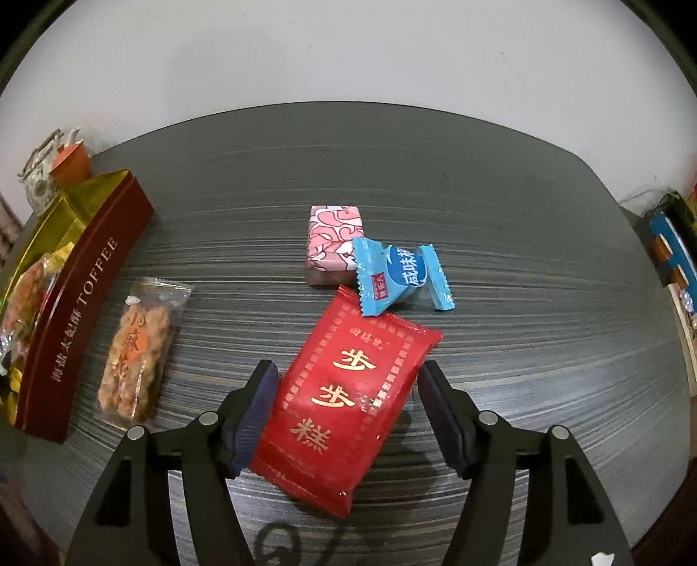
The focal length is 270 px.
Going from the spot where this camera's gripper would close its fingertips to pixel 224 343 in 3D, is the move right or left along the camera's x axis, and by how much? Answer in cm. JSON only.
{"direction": "left", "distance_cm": 6.6}

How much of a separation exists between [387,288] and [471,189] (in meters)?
0.142

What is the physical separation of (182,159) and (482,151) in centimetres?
33.7

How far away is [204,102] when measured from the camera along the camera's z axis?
11.50 inches

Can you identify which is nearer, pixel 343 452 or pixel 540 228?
pixel 343 452

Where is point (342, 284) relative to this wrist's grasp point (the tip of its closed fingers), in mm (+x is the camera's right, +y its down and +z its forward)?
(-4, -42, 12)

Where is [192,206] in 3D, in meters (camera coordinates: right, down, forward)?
(-0.129, -0.074, 0.188)

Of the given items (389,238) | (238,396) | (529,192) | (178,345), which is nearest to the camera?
(238,396)

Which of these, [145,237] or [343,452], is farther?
[145,237]

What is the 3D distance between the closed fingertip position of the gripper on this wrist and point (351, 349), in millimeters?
21

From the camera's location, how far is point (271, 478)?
3.54 inches

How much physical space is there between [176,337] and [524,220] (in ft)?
0.870

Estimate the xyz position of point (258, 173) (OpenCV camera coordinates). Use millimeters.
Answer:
(-76, -106, 207)

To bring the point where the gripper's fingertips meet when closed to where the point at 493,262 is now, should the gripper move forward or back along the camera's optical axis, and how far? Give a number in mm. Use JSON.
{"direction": "forward", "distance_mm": 29}

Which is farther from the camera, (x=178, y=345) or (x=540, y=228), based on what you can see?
(x=540, y=228)

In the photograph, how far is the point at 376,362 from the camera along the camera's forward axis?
0.359ft

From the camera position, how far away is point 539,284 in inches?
5.88

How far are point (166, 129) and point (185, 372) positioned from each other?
0.423 metres

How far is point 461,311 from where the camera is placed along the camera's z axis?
140mm

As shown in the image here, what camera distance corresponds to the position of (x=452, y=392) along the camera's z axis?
84 millimetres

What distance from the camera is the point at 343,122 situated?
0.259 meters

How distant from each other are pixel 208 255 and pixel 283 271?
2.22 inches

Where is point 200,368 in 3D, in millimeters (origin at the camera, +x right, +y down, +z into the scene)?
(-77, 38, 123)

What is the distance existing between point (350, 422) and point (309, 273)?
0.078 m

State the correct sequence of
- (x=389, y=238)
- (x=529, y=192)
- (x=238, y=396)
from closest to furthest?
(x=238, y=396), (x=389, y=238), (x=529, y=192)

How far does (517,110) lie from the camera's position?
0.285 metres

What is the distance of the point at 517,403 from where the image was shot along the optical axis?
0.112m
